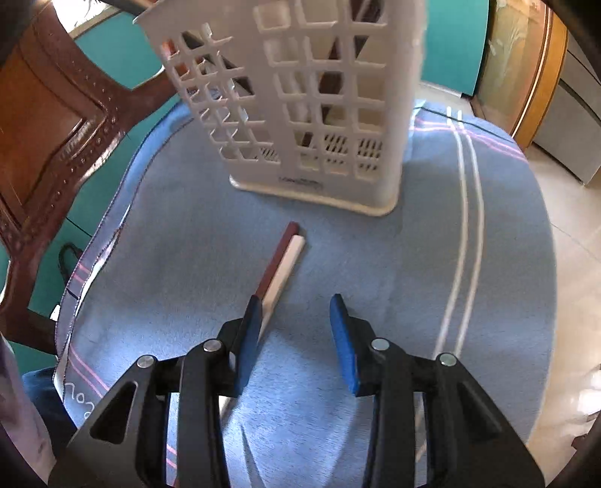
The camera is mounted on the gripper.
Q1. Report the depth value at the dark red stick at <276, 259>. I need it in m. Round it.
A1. About 0.14m.

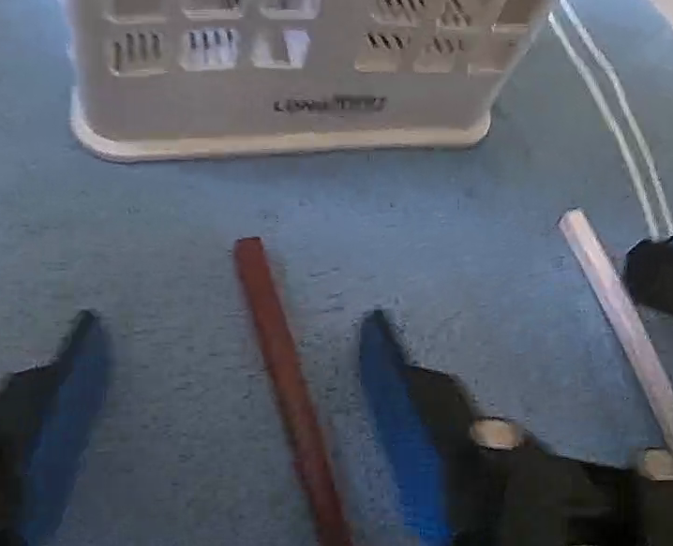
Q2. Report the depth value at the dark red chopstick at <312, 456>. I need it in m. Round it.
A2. About 0.11m.

